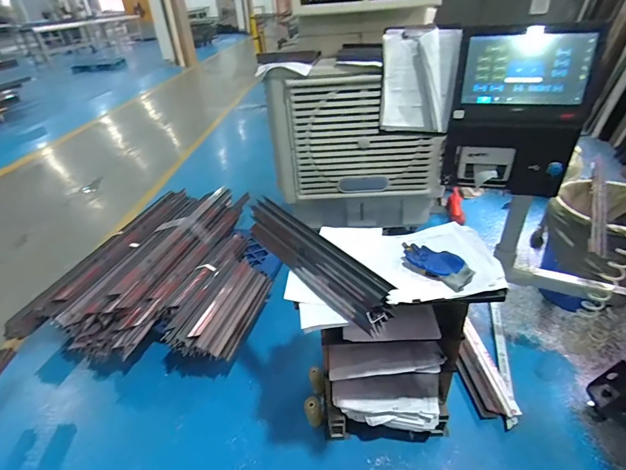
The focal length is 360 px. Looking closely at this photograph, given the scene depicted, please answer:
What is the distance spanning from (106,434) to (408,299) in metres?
1.439

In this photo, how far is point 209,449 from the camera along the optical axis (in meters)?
1.513

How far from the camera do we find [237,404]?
5.373ft

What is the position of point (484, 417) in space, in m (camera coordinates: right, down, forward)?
(0.699, 0.746, 1.457)

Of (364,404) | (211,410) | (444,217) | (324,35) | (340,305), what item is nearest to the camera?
(340,305)

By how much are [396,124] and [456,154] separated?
0.778 feet

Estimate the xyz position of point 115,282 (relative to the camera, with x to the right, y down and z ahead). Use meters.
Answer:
(-0.937, 0.227, 1.688)

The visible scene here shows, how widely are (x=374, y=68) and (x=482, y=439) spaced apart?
5.684 ft

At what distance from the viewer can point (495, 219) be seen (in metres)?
2.653

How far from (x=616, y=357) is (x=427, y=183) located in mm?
1251

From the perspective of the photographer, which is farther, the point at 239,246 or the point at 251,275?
the point at 239,246

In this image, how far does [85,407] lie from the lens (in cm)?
164.0

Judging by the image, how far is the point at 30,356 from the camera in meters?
1.773

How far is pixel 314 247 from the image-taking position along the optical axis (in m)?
0.959

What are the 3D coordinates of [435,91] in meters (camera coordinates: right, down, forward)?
(0.380, -0.445, 1.108)

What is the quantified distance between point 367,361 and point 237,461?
29.16 inches

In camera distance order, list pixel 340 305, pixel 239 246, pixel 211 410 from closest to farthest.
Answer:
pixel 340 305 < pixel 211 410 < pixel 239 246

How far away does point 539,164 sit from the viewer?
3.637 ft

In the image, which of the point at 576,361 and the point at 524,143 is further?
the point at 576,361

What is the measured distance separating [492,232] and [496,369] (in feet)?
4.036

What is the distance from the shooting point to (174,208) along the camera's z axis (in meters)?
2.519

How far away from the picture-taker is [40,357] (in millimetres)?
1800
